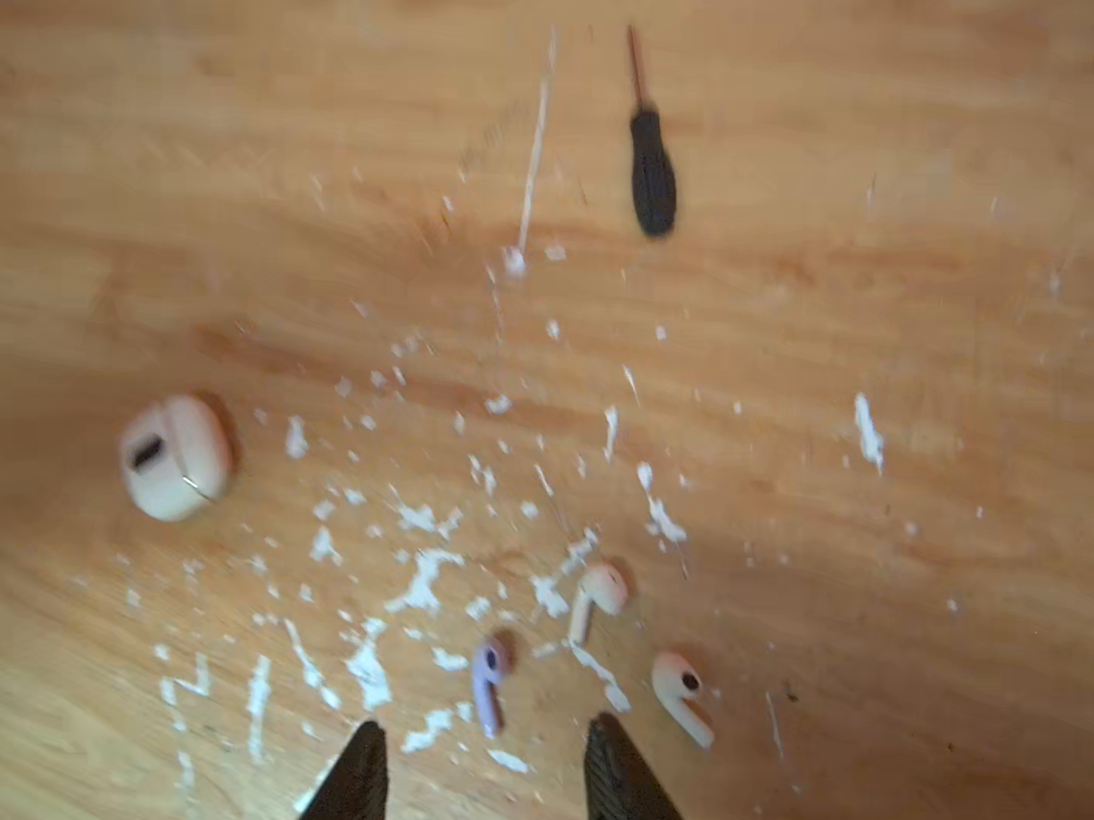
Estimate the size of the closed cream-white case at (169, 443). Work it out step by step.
Actual size ≈ 5.4 cm
Opposite edges: (152, 406), (200, 508)
Size in pixels = sqrt((200 - 152)^2 + (508 - 406)^2) = 113 px
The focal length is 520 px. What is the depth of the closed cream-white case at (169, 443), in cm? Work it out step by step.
Depth = focal length * actual size / size in pixels = 520 * 5.4 / 113 = 24.8 cm
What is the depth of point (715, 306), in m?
0.245
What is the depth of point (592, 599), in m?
0.203
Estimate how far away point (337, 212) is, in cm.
30.7
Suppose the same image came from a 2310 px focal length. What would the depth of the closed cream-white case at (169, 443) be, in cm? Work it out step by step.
Depth = focal length * actual size / size in pixels = 2310 * 5.4 / 113 = 110.4 cm
